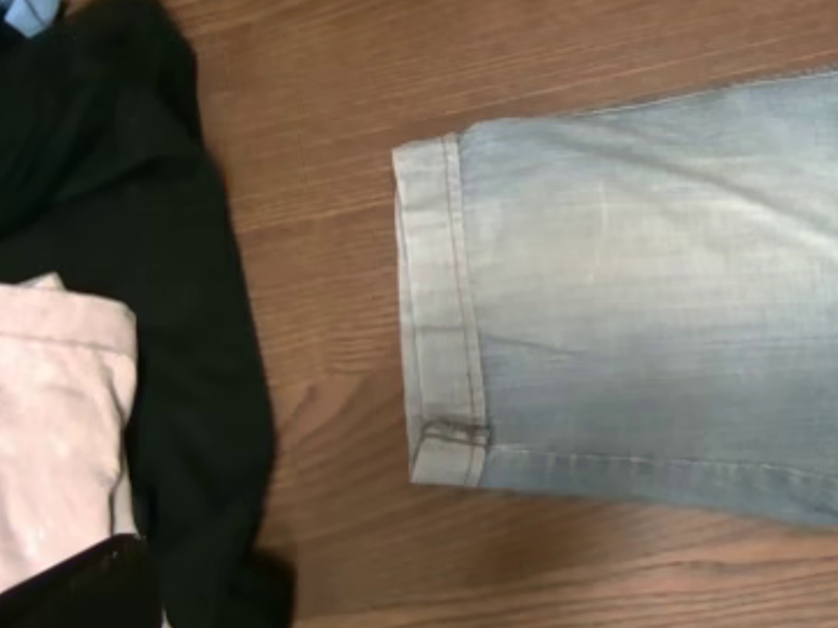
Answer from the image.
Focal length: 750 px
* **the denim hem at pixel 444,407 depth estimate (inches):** 16.0
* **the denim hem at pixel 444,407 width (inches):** 1.5
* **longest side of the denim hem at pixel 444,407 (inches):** 7.4
